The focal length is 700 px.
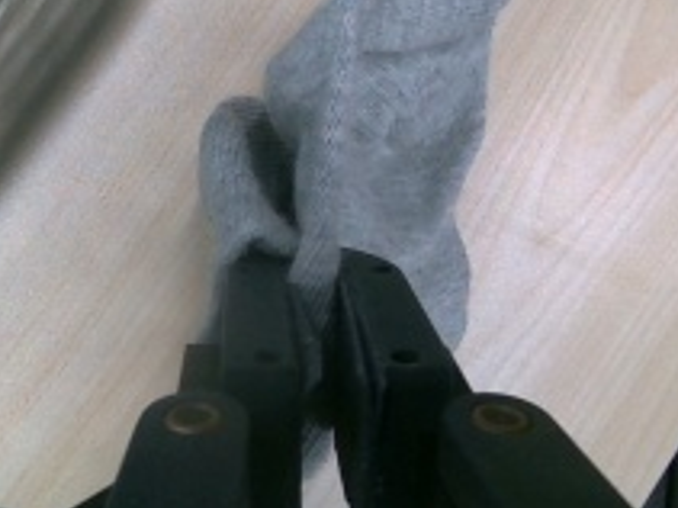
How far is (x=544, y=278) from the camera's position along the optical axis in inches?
7.39

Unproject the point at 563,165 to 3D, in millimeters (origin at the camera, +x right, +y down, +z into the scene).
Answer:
(56, -22, 187)

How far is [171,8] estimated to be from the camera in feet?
0.49

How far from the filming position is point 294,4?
6.30 inches

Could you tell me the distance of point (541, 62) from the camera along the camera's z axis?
0.600ft

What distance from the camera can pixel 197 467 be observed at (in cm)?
6.2

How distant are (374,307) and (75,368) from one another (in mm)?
87

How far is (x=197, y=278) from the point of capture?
15.8 cm

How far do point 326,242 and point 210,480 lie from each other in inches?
1.91

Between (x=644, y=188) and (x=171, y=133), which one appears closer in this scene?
(x=171, y=133)

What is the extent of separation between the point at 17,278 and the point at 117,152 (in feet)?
0.12

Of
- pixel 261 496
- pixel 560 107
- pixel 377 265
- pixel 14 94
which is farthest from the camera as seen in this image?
pixel 560 107

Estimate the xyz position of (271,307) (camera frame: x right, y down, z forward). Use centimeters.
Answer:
(-0.9, 0.7, 9.1)

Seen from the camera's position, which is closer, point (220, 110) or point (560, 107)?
point (220, 110)

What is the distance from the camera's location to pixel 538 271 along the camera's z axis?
7.36 inches

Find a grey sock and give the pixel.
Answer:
(371, 104)

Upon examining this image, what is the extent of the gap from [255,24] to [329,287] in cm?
8.0

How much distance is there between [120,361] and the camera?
6.03 inches
